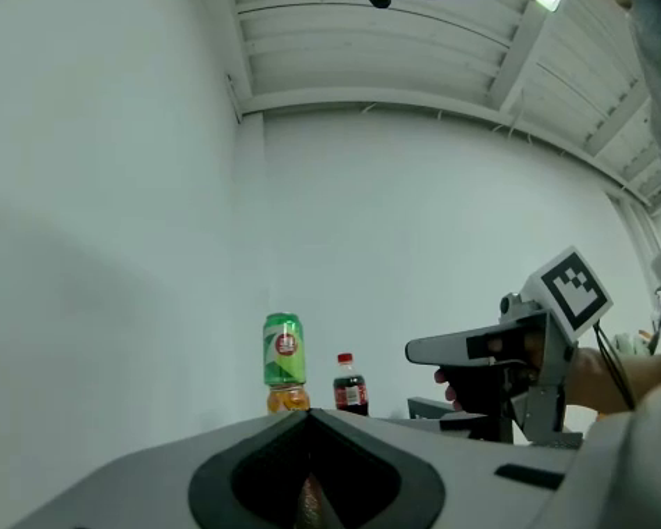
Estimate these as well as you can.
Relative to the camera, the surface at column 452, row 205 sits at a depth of 1.058 m.
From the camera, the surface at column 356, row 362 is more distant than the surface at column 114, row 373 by 0.501 m.
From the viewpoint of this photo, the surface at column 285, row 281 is 0.783 m away.
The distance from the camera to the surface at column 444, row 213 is 1.023 m.
